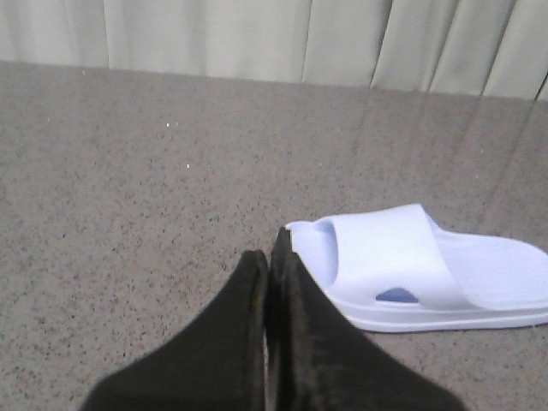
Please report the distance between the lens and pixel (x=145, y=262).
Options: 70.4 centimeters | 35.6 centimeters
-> 35.6 centimeters
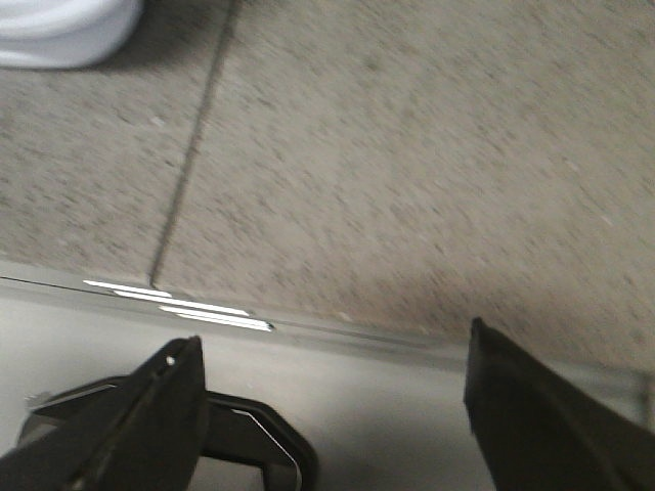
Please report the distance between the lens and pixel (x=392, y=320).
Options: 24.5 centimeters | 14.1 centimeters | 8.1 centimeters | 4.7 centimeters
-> 24.5 centimeters
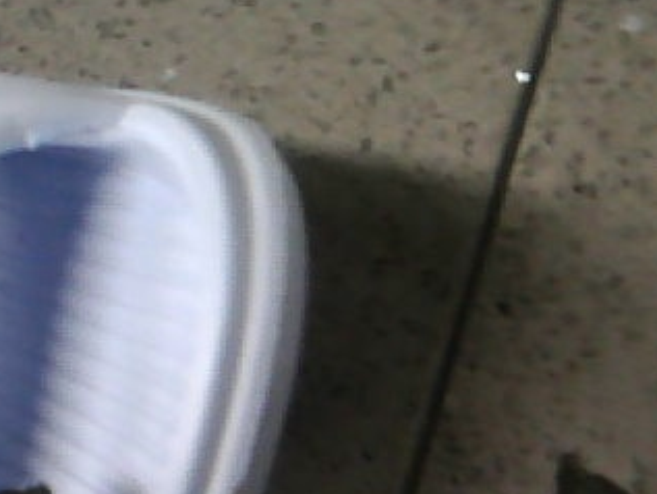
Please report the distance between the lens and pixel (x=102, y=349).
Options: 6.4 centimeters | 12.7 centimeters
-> 12.7 centimeters
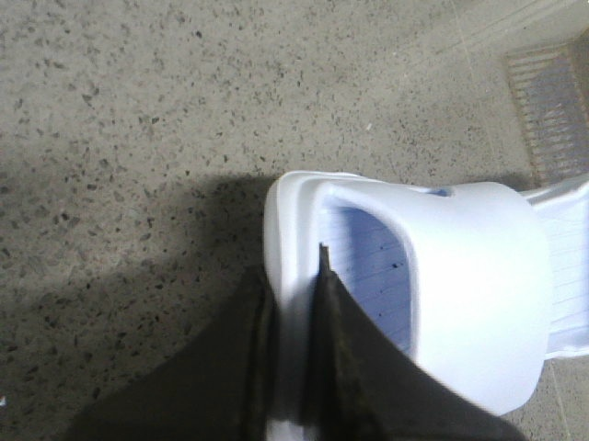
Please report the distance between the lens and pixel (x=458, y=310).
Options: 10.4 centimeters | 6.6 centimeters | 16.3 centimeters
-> 16.3 centimeters
